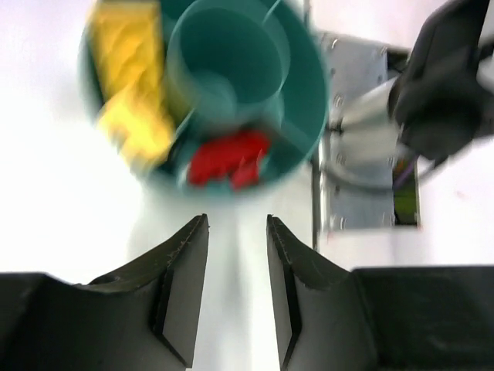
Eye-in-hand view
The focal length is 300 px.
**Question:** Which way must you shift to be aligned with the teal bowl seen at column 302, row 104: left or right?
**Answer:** right

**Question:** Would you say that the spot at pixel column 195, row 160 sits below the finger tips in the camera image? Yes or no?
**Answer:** no

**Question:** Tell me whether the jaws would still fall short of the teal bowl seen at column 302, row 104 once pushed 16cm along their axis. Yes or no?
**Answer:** no

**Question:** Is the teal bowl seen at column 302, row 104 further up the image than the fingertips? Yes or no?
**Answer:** yes

